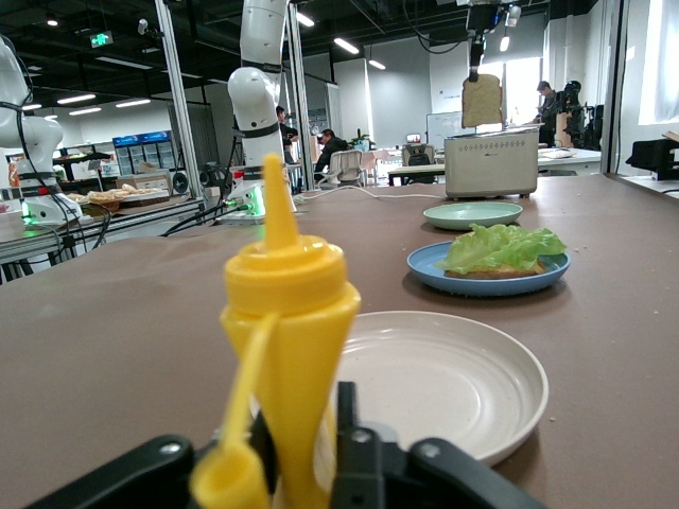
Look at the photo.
Query: camera to the spot at pixel (70, 411) distance pls
[centimeters] Round it.
Result: Around 31 cm
Query: Less than 90 cm from the camera: is that where the spot at pixel (62, 221) is? Reply YES or NO.
Result: NO
Query: Please tell me whether the spot at pixel (446, 389) or the spot at pixel (249, 203) is farther from the camera.
Result: The spot at pixel (249, 203)
Query: For this image, is the camera closer to the spot at pixel (468, 415) or not, when compared with the spot at pixel (138, 223)? Reply YES or NO.
Result: YES
